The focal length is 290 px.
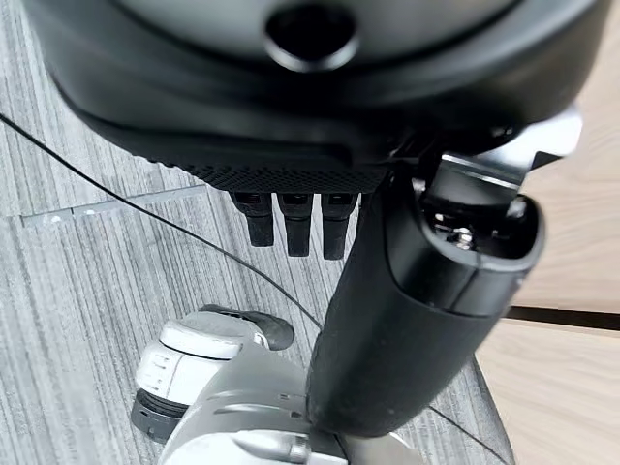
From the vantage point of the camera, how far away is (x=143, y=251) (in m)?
0.54

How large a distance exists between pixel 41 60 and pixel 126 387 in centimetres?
61.6

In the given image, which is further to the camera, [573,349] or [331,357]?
[573,349]

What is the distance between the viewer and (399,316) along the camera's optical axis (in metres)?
0.07

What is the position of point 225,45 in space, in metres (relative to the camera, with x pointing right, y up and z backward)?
(-0.013, 0.027, -0.040)

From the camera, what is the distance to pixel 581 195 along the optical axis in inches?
15.47

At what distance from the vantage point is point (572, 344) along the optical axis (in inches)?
17.53

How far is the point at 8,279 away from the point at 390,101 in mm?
711

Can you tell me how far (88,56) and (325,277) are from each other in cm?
57.3

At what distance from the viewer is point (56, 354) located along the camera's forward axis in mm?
500

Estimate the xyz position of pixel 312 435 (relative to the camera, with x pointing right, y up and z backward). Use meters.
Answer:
(-0.005, -0.086, -0.132)

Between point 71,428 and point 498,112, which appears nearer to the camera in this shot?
point 498,112

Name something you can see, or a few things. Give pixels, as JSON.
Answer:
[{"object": "grey carpet", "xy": [87, 292]}]

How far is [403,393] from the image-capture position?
81mm

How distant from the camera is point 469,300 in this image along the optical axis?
58 mm

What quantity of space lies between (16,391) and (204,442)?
0.60 m

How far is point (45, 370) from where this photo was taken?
494 millimetres

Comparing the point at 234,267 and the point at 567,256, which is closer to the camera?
the point at 567,256
